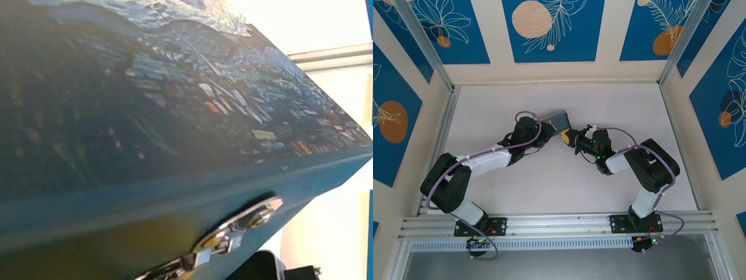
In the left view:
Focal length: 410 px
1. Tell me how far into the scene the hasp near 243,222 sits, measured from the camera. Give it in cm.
7.8 cm
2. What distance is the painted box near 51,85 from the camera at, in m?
0.055 m
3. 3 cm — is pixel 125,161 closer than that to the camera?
No
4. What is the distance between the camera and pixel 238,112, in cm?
8.8 cm
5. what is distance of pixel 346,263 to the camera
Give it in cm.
64.7 cm
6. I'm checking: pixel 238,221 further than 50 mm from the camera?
Yes
